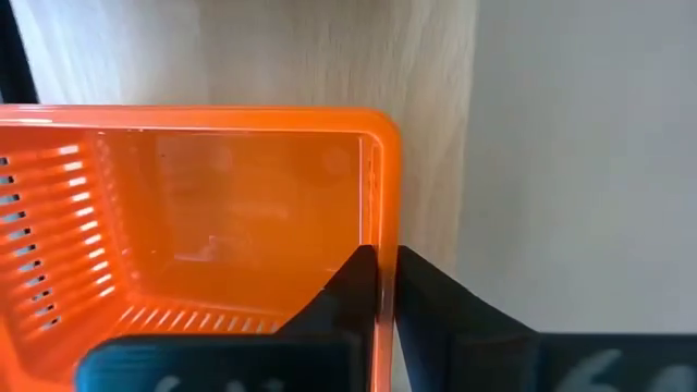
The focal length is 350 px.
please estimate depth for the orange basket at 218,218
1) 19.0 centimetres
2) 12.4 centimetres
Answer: 1) 19.0 centimetres
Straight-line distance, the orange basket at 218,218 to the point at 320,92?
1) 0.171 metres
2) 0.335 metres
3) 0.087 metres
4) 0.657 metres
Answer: 3) 0.087 metres
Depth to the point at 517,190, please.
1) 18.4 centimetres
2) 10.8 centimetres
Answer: 1) 18.4 centimetres
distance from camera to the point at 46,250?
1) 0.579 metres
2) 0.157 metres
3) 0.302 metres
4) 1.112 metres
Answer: 2) 0.157 metres
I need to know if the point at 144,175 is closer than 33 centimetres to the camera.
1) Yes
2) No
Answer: 1) Yes
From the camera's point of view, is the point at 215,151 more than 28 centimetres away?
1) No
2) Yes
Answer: 1) No
